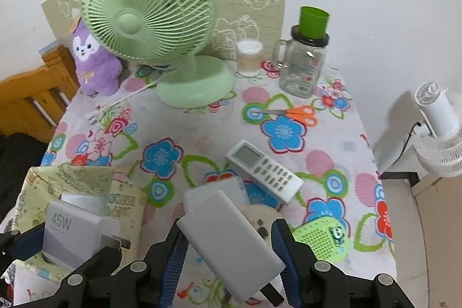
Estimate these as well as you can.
Depth to the power bank @ (232,246), please. (Unit: m) -> The power bank @ (232,246) is at a depth of 0.085 m.
Give an estimate of the overall length of the remote @ (264,171). (Unit: m) -> The estimate for the length of the remote @ (264,171) is 0.120 m.
For my depth test, please say which of the purple plush toy @ (96,65) and the green speaker @ (324,239) is the farther object. -> Looking at the purple plush toy @ (96,65) and the green speaker @ (324,239), the one further back is the purple plush toy.
